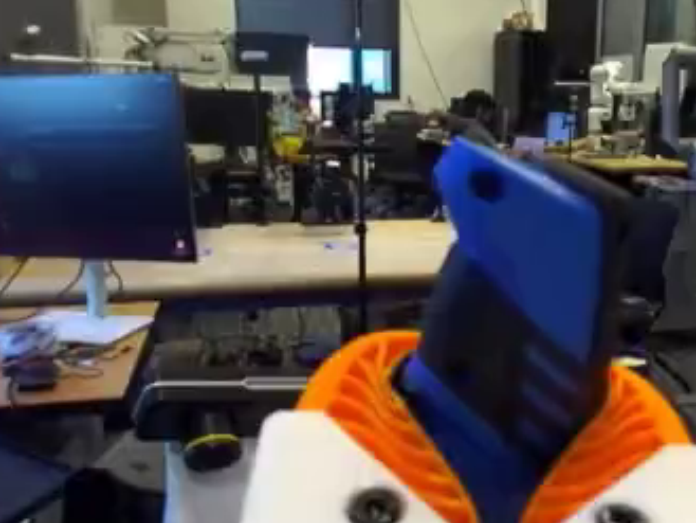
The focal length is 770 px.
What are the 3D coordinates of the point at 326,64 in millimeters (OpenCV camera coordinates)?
(-129, -1386, 5633)

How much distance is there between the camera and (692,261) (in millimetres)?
3635

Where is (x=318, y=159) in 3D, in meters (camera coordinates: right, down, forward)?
(-0.146, -0.550, 4.322)

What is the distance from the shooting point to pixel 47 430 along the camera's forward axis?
150.7 cm

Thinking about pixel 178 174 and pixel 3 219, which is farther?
pixel 3 219

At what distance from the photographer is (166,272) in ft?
7.119

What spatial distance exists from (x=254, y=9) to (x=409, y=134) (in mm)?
1744

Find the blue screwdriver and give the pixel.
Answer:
(519,329)

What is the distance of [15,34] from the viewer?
4.229 m

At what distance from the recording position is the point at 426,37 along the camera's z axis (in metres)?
6.364

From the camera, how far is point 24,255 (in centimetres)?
177.8

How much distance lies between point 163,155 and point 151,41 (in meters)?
3.858

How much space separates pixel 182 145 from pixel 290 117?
3.432 meters

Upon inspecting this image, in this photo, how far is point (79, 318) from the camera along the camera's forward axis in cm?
185.4

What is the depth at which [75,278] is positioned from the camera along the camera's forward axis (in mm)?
2221

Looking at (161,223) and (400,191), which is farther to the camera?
(400,191)

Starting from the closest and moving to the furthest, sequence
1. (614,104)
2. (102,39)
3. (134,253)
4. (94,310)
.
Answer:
1. (134,253)
2. (94,310)
3. (614,104)
4. (102,39)

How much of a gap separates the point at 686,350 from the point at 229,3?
4.256 m
